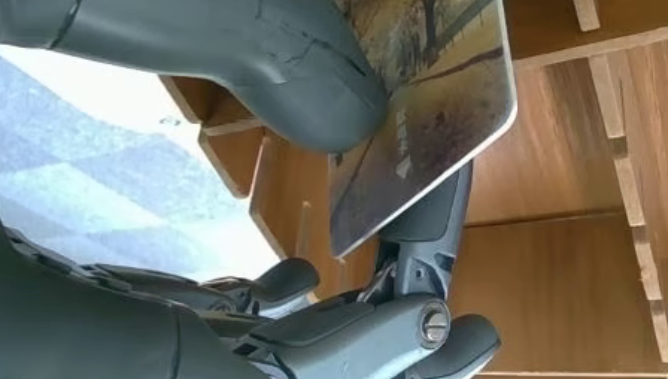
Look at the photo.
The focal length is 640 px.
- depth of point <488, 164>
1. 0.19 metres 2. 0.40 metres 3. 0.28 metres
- 1.
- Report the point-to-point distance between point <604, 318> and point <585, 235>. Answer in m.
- 0.03 metres
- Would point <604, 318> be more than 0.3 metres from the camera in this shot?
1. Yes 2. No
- 2.
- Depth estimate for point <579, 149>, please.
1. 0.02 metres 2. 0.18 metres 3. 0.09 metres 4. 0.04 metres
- 2.
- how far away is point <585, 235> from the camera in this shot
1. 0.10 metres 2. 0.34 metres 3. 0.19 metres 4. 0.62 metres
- 3.
